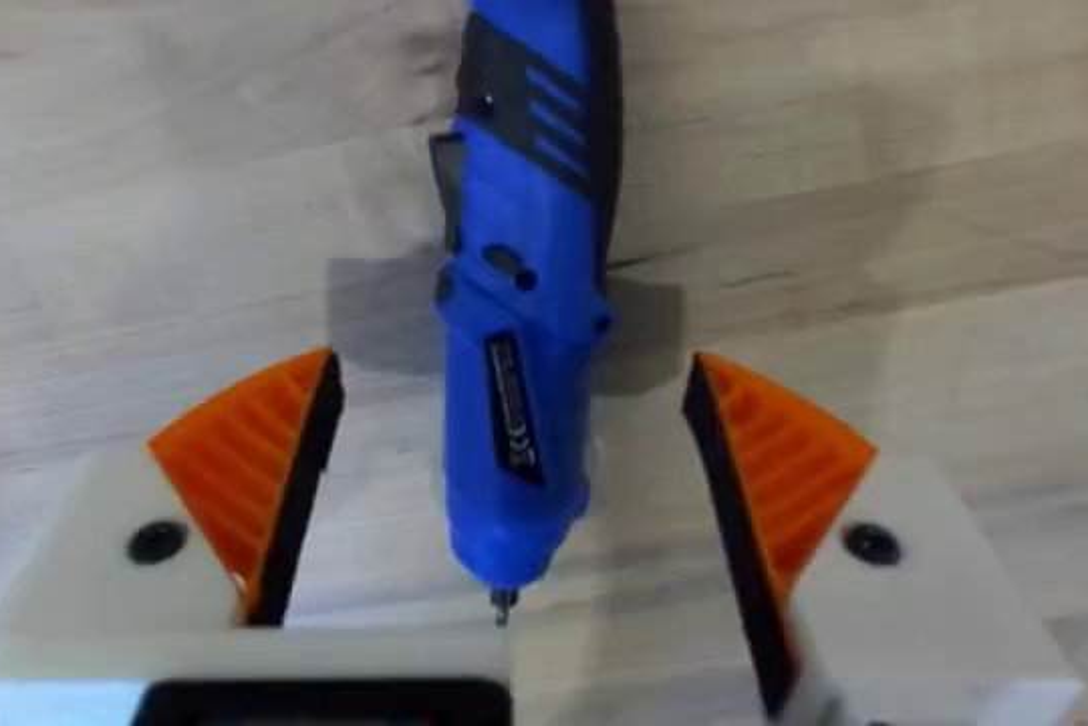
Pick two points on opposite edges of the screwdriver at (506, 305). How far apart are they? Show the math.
Physical size: about 5.1 cm
Edges: (438, 305), (605, 305)
Apparent size = 605 - 438 = 167 px
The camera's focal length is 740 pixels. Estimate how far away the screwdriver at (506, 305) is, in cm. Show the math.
Depth = focal length * physical size / apparent size = 740 * 5.1 / 167 = 22.6 cm
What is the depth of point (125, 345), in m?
0.272
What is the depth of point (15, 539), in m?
0.300
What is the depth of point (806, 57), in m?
0.234
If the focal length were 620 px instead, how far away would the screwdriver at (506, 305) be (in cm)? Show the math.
Depth = focal length * physical size / apparent size = 620 * 5.1 / 167 = 18.9 cm
